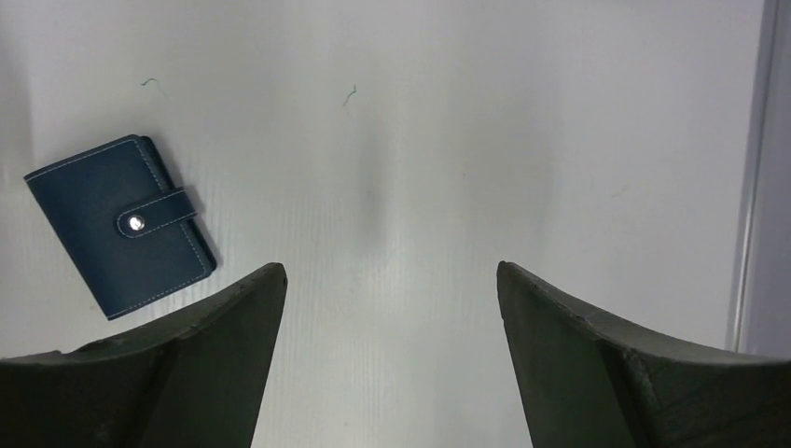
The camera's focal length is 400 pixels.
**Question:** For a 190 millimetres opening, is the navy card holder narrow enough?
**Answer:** yes

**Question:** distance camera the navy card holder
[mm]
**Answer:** Looks like 258 millimetres.

